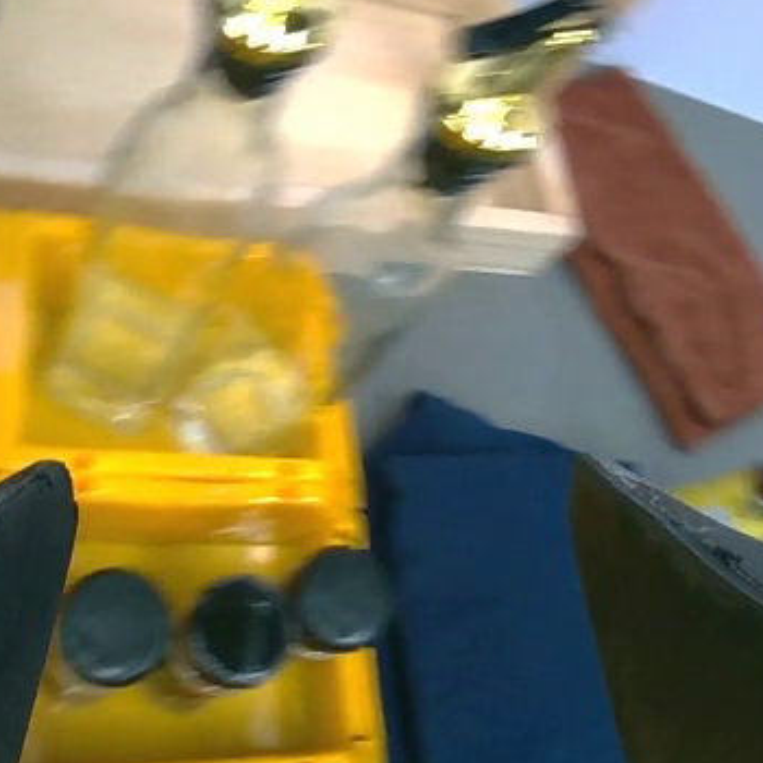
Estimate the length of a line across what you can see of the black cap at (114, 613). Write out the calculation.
Actual size ≈ 3.9 cm
Endpoints: (114, 570), (114, 687)
Size in pixels = 687 − 570 = 117 px
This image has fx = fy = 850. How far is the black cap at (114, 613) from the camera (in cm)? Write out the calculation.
Depth = focal length × actual size ÷ size in pixels = 850 × 3.9 ÷ 117 = 28.3 cm
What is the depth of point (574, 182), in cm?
62.1
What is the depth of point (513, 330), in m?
0.562
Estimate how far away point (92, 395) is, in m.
0.410
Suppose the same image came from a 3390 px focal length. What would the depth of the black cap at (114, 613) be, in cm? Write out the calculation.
Depth = focal length × actual size ÷ size in pixels = 3390 × 3.9 ÷ 117 = 113.0 cm
